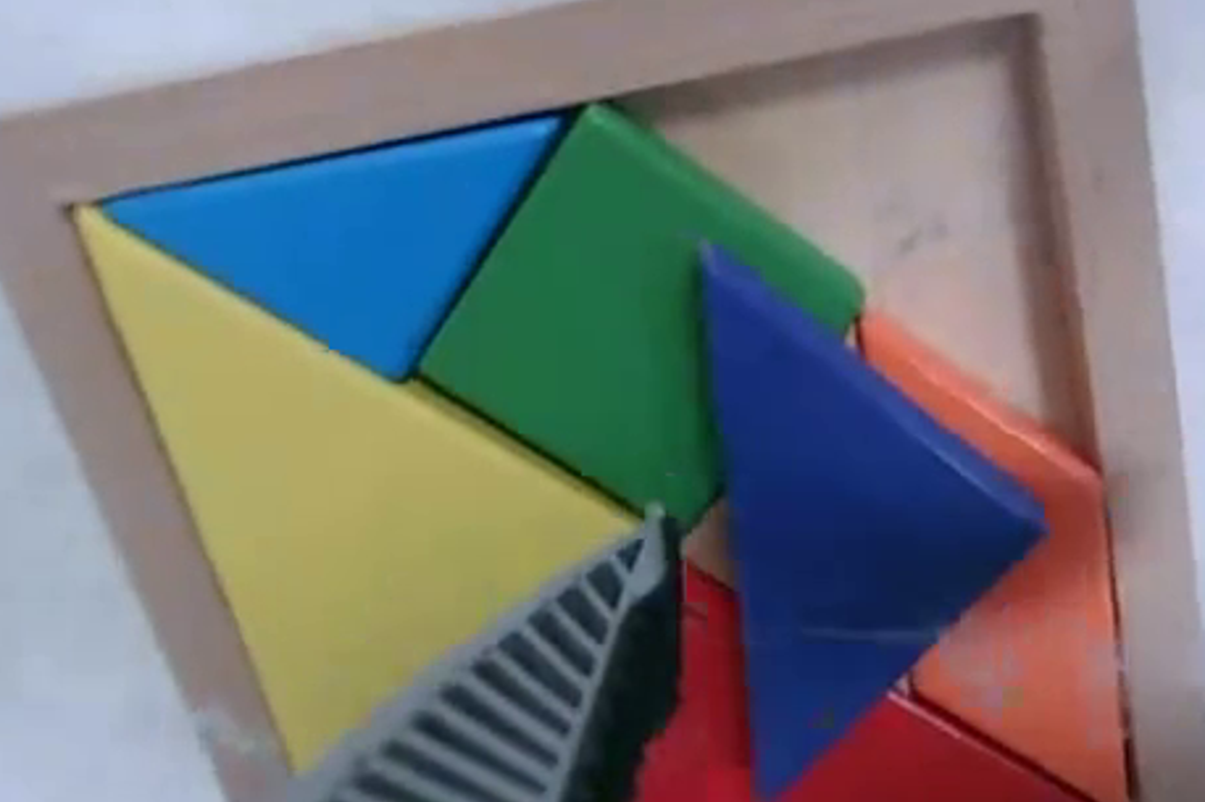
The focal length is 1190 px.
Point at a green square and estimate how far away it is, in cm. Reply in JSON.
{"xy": [577, 324], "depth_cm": 12.8}
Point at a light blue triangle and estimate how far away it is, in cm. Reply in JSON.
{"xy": [343, 235], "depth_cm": 12.5}
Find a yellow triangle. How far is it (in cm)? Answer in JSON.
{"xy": [327, 508], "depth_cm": 13.4}
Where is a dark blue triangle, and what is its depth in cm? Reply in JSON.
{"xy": [830, 508], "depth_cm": 13.0}
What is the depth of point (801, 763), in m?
0.144
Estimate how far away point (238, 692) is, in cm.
14.1
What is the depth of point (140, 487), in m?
0.133
